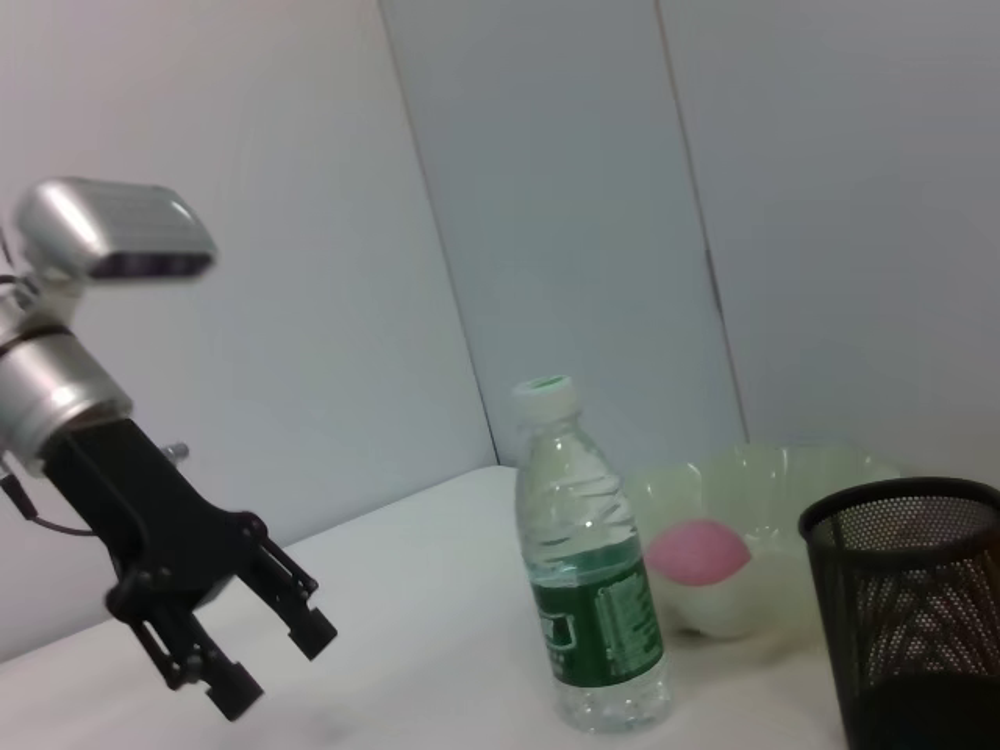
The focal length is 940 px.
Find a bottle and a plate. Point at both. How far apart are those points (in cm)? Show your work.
Bottle: pixel (594, 580), depth ~ 45.6 cm
Plate: pixel (782, 486), depth ~ 65.9 cm
Difference in the image plane ~ 15.0 cm
Depth difference = 65.9 - 45.6 = 20.3 cm
Straight-line distance = sqrt(difference in the image plane**2 + depth difference**2) = sqrt(15.0**2 + 20.3**2) = 25.2 cm
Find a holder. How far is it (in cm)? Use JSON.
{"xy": [914, 611], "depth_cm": 36.9}
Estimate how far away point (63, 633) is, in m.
0.821
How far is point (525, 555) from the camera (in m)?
0.474
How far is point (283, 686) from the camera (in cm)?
62.0
